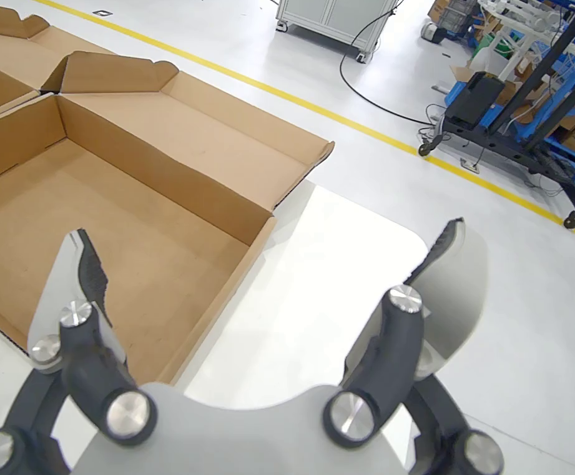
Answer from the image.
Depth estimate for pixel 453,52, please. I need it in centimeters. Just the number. 376.9
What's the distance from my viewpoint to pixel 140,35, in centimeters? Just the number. 183.4
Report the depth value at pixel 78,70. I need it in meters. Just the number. 0.342
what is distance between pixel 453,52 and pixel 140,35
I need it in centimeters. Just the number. 386.1
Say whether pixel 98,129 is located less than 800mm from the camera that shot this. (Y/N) Y
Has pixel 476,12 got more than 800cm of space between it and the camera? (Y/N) N
